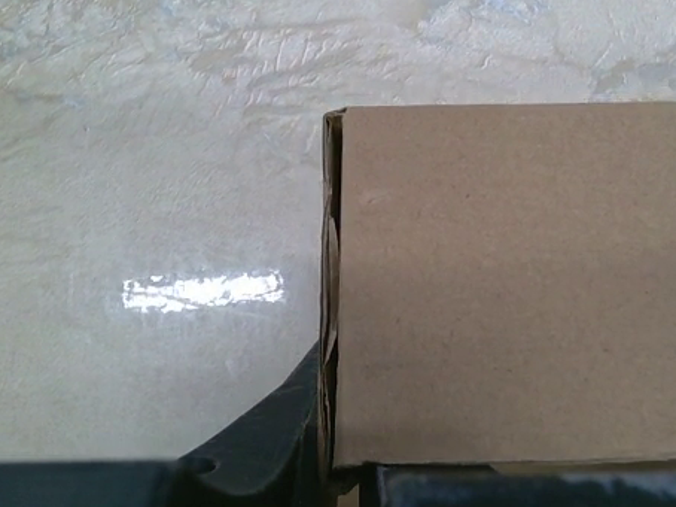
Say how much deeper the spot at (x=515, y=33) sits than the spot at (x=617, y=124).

Around 4.4 inches, I think.

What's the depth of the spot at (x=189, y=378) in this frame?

7.6 inches or so.

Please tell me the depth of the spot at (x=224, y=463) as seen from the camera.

I'd say 3.0 inches.

